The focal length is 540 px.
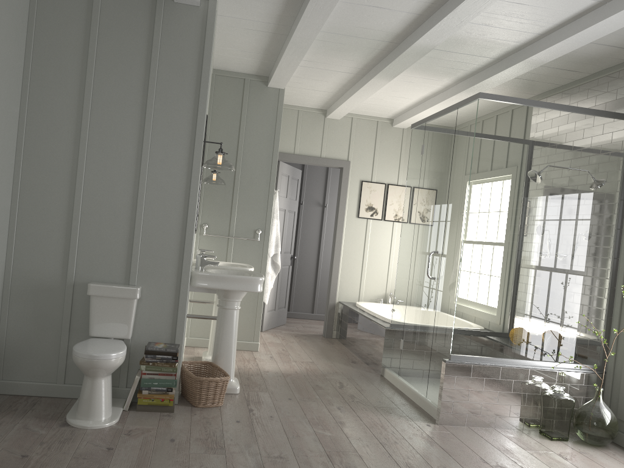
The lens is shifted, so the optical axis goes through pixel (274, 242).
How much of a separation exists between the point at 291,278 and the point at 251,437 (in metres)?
4.76

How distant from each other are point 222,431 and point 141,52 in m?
2.48

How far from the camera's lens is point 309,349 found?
5.87m

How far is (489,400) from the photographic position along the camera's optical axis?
3.84m

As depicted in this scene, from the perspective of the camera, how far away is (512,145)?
3.84m

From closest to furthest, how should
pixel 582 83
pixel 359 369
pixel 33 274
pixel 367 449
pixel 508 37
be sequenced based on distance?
1. pixel 367 449
2. pixel 33 274
3. pixel 508 37
4. pixel 582 83
5. pixel 359 369

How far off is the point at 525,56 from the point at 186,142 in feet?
8.39

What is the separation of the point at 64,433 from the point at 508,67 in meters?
4.02

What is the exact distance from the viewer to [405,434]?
3.54 meters

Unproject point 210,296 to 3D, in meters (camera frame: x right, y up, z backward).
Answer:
(-0.64, -0.55, -5.43)

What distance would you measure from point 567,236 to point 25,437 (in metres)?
3.78

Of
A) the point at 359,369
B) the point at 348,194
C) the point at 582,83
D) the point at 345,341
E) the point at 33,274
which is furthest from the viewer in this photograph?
the point at 348,194

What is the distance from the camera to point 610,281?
156 inches

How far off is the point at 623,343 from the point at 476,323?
1042 millimetres

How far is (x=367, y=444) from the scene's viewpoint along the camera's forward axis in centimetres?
329

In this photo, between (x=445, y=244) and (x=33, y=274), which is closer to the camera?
(x=33, y=274)

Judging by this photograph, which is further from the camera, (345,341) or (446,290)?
(345,341)

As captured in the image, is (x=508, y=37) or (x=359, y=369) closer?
(x=508, y=37)

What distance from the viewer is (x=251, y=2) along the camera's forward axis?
3687 millimetres

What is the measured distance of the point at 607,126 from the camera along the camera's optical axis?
12.9 ft

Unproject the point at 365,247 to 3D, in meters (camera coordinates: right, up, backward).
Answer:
(1.14, -0.07, -6.69)

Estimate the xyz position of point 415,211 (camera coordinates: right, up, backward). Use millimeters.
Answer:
(1238, 273, -4707)

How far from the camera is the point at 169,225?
362 cm
